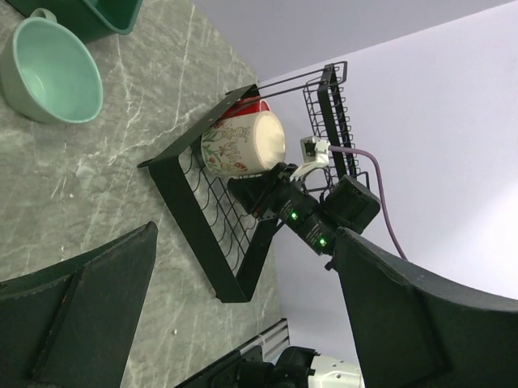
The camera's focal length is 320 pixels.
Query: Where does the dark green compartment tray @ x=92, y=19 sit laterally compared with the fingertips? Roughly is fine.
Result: 164 mm left.
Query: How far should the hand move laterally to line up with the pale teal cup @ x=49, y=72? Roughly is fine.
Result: 213 mm left.
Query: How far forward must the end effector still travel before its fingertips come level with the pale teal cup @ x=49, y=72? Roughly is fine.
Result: 221 mm.
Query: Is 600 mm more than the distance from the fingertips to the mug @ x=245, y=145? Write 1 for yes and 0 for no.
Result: 1
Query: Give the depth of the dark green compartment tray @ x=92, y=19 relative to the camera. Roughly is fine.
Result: 316 mm.
